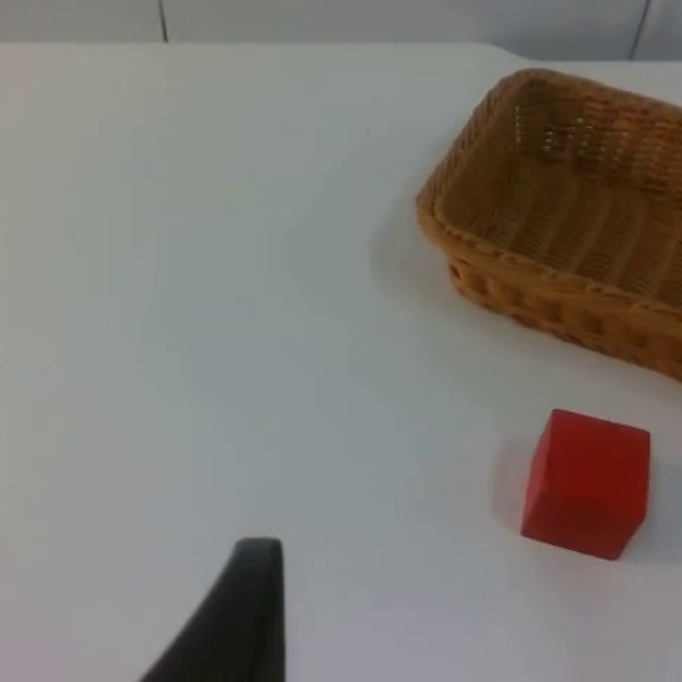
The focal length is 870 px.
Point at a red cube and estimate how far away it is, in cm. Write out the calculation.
Position in the image: (584, 480)
Edge pixels: (574, 550), (605, 421)
Size in pixels = √((605 − 574)² + (550 − 421)²) = 133 px
Real size ≈ 6.6 cm
Distance from the camera = focal length × real size / size in pixels = 870 × 6.6 / 133 = 43.2 cm
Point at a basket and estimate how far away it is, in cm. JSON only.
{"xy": [587, 293], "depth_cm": 46.5}
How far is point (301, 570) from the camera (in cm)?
43.1
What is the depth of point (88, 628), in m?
0.411
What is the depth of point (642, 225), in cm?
57.9
